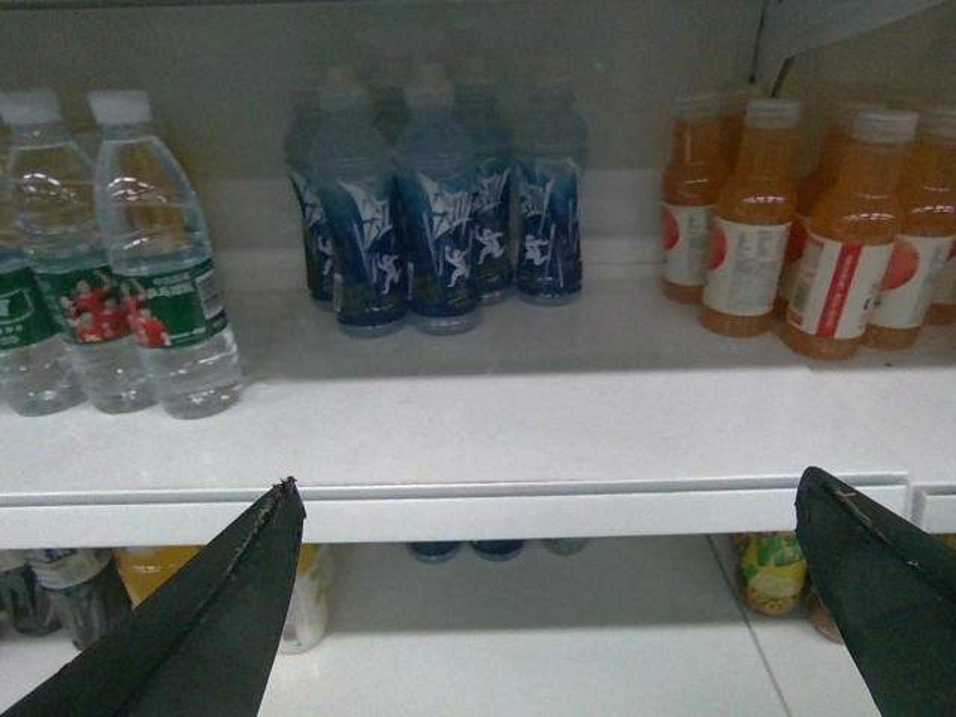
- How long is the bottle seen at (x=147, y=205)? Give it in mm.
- 219 mm
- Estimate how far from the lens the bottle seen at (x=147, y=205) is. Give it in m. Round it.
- 0.37 m
